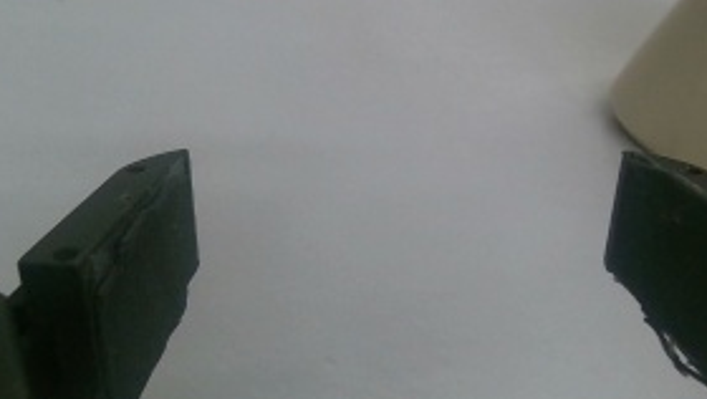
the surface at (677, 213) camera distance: 8.5 cm
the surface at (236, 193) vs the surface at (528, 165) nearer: the surface at (236, 193)
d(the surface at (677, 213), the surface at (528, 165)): 13.8 cm
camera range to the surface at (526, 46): 27.2 cm
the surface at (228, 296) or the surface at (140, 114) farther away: the surface at (140, 114)
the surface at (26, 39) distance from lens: 19.0 cm
